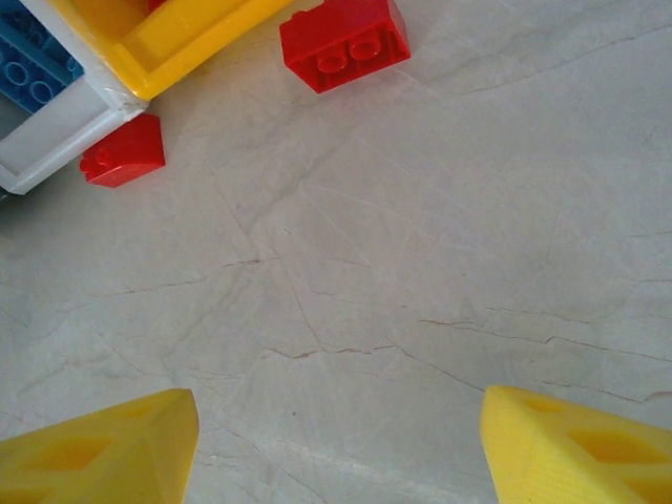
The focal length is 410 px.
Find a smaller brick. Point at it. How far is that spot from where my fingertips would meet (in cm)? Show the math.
Where the fingertips would meet: at (337, 409), depth ≈ 9.3 cm
Smaller brick: at (124, 151), depth ≈ 23.6 cm
Ahead = object depth - fingertip depth = 23.6 - 9.3 = 14.3 cm
Right of the fingertips ≈ -12.1 cm
Down from the fingertips ≈ -9.4 cm
Straight-line distance = √(ahead² + right² + down²) = √(14.3² + (-12.1)² + (-9.4)²) = 21.0 cm
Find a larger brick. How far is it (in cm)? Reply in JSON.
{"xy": [344, 44], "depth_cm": 17.6}
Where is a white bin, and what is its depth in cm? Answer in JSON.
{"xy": [63, 137], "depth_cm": 23.2}
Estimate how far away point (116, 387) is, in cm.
25.6
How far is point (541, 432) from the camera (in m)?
0.07
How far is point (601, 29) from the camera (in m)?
0.15
